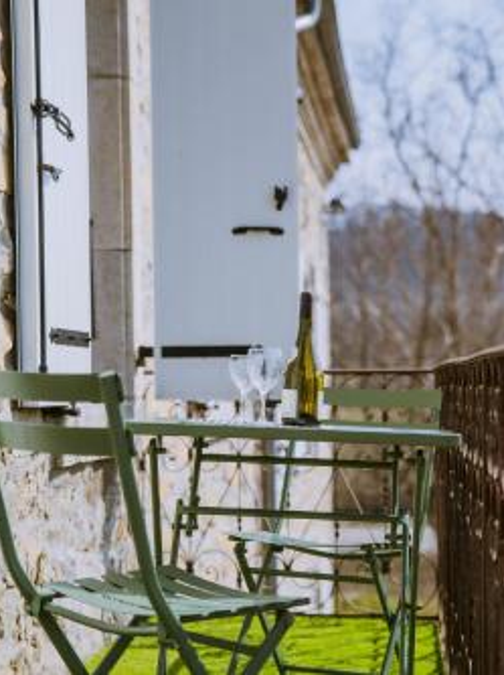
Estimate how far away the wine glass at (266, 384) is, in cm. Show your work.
Opposite edges: (265, 347), (265, 421)
Actual size ≈ 19.8 cm
Size in the image = 421 − 347 = 74 px
Focal length ≈ 1200 px
Depth = focal length × actual size / size in the image = 1200 × 19.8 / 74 = 321.1 cm
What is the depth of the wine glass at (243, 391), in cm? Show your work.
Opposite edges: (236, 355), (248, 421)
Actual size ≈ 18.1 cm
Size in the image = √((248 − 236)² + (421 − 355)²) = 67 px
Depth = focal length × actual size / size in the image = 1200 × 18.1 / 67 = 324.2 cm
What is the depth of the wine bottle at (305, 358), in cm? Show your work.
Opposite edges: (311, 294), (299, 424)
Actual size ≈ 35.7 cm
Size in the image = √((311 − 299)² + (424 − 294)²) = 131 px
Depth = focal length × actual size / size in the image = 1200 × 35.7 / 131 = 327.0 cm
